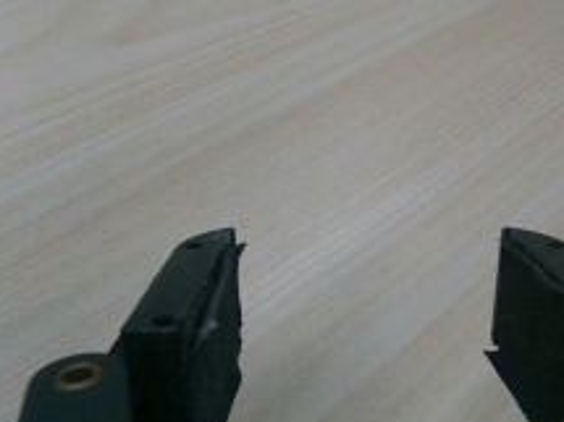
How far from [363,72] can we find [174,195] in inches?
3.36

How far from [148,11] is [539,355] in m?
0.177

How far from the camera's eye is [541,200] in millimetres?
183

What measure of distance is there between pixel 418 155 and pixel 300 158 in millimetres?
40

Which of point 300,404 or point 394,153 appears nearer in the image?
point 300,404

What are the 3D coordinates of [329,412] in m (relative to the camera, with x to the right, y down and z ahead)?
(0.012, 0.049, 0.136)

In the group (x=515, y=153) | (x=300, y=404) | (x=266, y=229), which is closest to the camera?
(x=300, y=404)

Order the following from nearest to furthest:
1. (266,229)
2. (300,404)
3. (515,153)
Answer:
1. (300,404)
2. (266,229)
3. (515,153)

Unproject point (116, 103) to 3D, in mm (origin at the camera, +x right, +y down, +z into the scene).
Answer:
(-50, -33, 180)

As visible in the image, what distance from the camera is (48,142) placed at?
0.553 feet

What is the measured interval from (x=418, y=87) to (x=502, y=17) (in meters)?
0.066

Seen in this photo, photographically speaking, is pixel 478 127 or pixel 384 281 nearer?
pixel 384 281

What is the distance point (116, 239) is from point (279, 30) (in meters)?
0.102

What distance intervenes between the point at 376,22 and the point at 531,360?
0.554 ft

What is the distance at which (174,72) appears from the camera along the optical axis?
0.191m

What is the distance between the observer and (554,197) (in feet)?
0.604

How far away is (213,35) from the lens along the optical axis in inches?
8.04

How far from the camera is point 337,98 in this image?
0.195 m

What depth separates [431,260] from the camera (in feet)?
0.539

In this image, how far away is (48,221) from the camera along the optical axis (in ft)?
0.508

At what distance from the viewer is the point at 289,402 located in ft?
0.448

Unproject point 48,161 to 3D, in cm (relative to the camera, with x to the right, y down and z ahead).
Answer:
(-6.5, -1.4, 16.5)

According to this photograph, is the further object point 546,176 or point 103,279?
point 546,176
